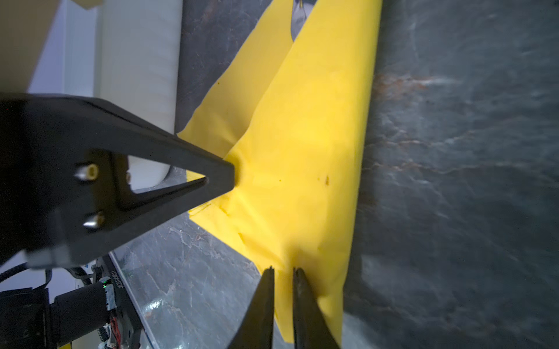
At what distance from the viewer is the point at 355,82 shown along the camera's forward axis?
0.274 ft

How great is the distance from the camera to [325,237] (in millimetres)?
90

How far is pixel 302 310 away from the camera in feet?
0.220

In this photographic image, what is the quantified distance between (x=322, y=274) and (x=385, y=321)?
3.5cm

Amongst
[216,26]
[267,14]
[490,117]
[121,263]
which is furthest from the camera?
[121,263]

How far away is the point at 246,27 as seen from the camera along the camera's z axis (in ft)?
0.467

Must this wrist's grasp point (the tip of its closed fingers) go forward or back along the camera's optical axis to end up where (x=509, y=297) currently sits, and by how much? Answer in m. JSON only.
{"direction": "back", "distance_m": 0.028}

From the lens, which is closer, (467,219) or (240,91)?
(467,219)

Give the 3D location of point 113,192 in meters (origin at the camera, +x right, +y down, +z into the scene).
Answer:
(-0.085, 0.011, 0.098)

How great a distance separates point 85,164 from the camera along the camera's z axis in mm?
81

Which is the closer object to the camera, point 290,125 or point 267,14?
point 290,125

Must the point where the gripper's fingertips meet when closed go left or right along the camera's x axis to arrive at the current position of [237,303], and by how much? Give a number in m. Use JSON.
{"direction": "left", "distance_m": 0.033}

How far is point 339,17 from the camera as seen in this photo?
0.087 meters

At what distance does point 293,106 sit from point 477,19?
7.5 centimetres

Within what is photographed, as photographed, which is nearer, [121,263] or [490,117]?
[490,117]

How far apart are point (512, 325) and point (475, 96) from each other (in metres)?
0.075

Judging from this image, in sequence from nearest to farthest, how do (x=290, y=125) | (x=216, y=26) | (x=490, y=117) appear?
(x=490, y=117), (x=290, y=125), (x=216, y=26)

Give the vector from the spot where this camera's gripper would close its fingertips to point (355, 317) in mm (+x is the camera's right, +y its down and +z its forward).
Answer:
(37, 19, 2)

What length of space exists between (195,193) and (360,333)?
0.107 m

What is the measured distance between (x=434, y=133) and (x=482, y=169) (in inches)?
0.76

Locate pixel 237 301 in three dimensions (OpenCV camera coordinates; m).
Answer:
(-0.034, 0.095, 0.148)

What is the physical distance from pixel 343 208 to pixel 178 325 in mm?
222

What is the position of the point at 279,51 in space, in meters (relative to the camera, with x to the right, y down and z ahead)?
(-0.002, -0.068, 0.122)

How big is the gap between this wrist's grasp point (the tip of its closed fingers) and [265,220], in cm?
2.9

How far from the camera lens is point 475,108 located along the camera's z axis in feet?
0.235

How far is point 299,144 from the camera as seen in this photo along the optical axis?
0.100 metres

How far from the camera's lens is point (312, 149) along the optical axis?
95 mm
